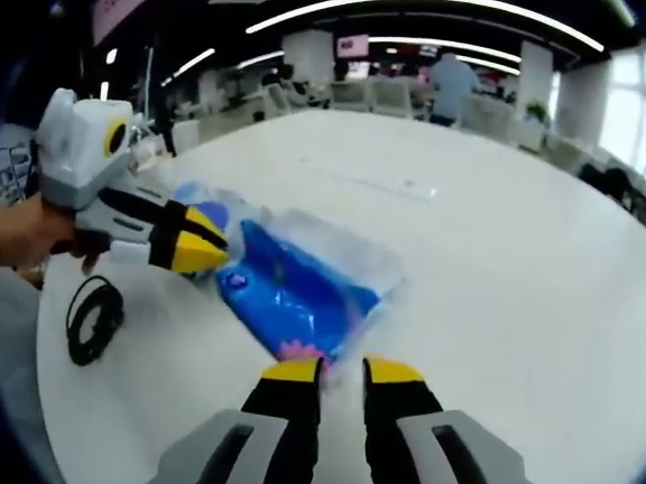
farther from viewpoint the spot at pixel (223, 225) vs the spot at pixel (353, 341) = the spot at pixel (223, 225)
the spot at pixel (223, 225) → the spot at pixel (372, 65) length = 3.576 m
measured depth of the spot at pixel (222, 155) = 0.538 m
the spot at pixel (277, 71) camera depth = 2.181 m
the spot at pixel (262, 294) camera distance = 0.176 m
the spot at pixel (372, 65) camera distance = 2.664 m
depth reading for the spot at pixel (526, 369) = 0.107 m
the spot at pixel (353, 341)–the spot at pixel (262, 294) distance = 0.076 m
